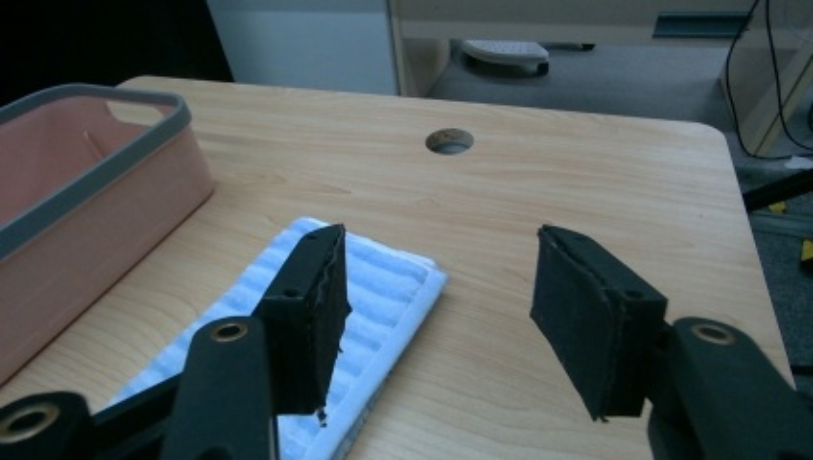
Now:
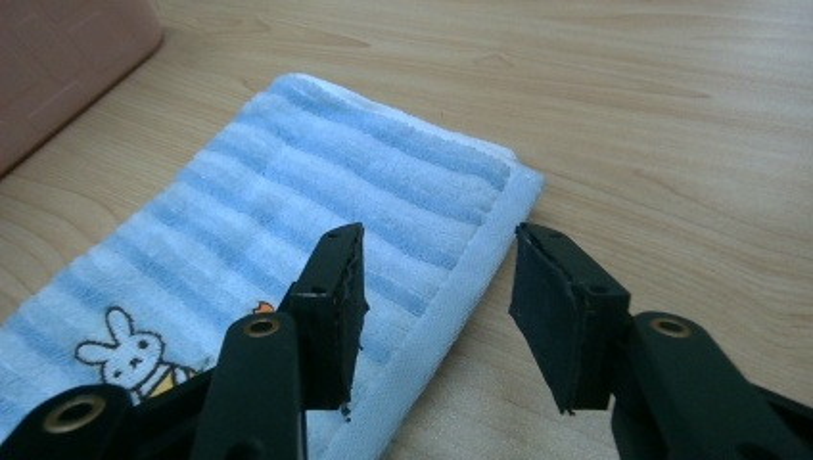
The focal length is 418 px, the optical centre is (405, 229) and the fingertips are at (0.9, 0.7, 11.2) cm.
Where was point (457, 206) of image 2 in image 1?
[398, 293]
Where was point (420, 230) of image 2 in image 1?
[378, 307]
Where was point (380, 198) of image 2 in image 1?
[357, 290]
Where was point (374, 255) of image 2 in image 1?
[353, 320]
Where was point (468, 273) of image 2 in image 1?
[404, 327]
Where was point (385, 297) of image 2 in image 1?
[358, 343]
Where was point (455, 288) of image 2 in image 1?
[397, 336]
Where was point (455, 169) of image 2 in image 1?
[398, 272]
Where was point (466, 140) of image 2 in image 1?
[405, 256]
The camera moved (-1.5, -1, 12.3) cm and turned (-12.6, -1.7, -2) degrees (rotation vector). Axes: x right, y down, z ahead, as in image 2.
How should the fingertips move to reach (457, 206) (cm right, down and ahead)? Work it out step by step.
In image 1: (398, 293)
Lens distortion: small
Without the rotation = (398, 293) rotated by (12.6, 1.7, 2) degrees = (410, 200)
Disparity in x = 410 - 457 = -47 px
Pixels from centre = 410 - 405 = 5 px
Depth = (focal length × move right - pixels from centre × move ahead) / disparity = (418 × (-1.5) - 5 × 12.3) / (-47) = (-627 - 61.5) / (-47) = -688.5 / (-47) = 14.6 cm
Right of the camera = (x - centre x) × depth / focal length = (457 - 405) × 14.6 / 418 = 1.8 cm
Down from the camera = (y - centre y) × depth / focal length = (206 - 229) × 14.6 / 418 = -0.8 cm
From the fingertips = (right, down, depth) - fingertips = (1.8, -0.8, 14.6) - (0.9, 0.7, 11.2) = (0.9, -1.5, 3.4) cm
Between the fingers? no
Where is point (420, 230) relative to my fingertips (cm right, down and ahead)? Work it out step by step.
In image 1: (378, 307)
Lens distortion: small
Without the rotation = (378, 307) rotated by (12.6, 1.7, 2) degrees = (390, 213)
Disparity in x = 390 - 420 = -30 px
Pixels from centre = 390 - 405 = -15 px
Depth = (focal length × move right - pixels from centre × move ahead) / disparity = (418 × (-1.5) - (-15) × 12.3) / (-30) = (-627 - (-184.5)) / (-30) = -442.5 / (-30) = 14.8 cm
Right of the camera = (x - centre x) × depth / focal length = (420 - 405) × 14.8 / 418 = 0.5 cm
Down from the camera = (y - centre y) × depth / focal length = (230 - 229) × 14.8 / 418 = 0.0 cm
From the fingertips = (right, down, depth) - fingertips = (0.5, 0.0, 14.8) - (0.9, 0.7, 11.2) = (-0.4, -0.7, 3.6) cm
Between the fingers? no
